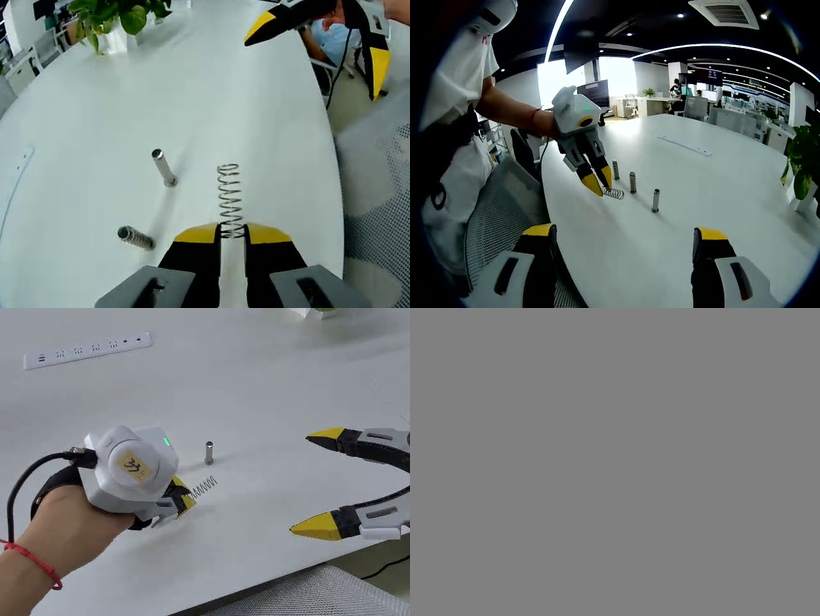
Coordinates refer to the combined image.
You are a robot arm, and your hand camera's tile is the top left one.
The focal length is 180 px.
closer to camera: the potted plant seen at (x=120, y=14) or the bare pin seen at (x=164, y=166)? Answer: the bare pin
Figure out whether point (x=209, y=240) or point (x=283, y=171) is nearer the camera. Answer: point (x=209, y=240)
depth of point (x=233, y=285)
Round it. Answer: 15 cm
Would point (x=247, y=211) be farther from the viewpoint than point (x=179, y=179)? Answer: nope
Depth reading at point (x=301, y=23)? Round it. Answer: 15 cm
